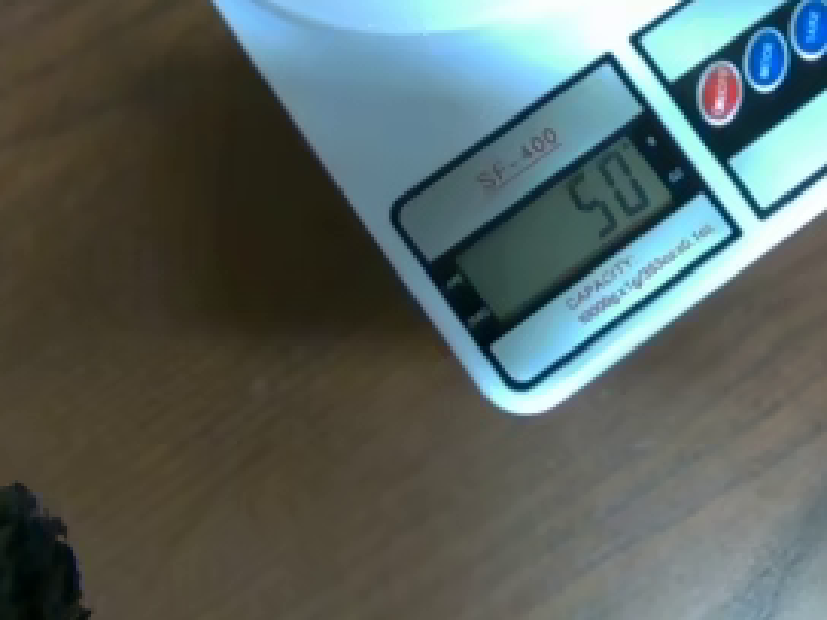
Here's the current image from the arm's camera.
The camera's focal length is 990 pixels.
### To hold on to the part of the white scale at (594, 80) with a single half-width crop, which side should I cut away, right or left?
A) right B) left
B

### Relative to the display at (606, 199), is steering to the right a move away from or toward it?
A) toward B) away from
A

